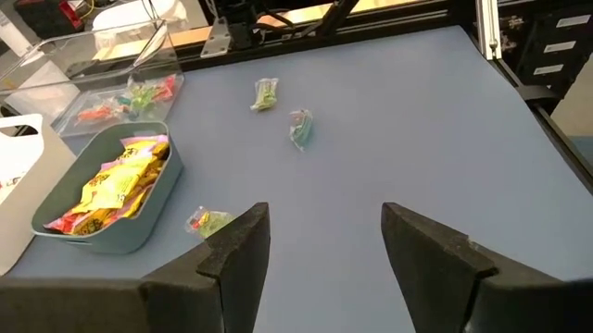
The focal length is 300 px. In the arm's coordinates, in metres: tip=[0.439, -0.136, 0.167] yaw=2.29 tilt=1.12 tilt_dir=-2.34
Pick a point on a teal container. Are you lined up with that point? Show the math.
Teal container: at (122, 237)
Where the gripper would land if lowered straight down: below the picture
Gap right in the picture ≈ -0.208 m
Gap up in the picture ≈ 0.092 m
Picture right, in the arm's axes = (cos(yaw), sin(yaw)) = (cos(2.29), sin(2.29)) = (-0.659, 0.752)
Picture up, in the arm's axes = (-sin(yaw), cos(yaw)) = (-0.752, -0.659)
Move = gap right × picture right + gap up × picture up = -0.208 × (-0.659, 0.752) + 0.092 × (-0.752, -0.659) = (0.068, -0.217) m
New position = tip + move = (0.439, -0.136) + (0.068, -0.217) = (0.507, -0.353) m
Length of the move = √(0.068² + (-0.217)²) = 0.227 m
Lined up (within 0.02 m)? 0.227 ≥ 0.02, so no
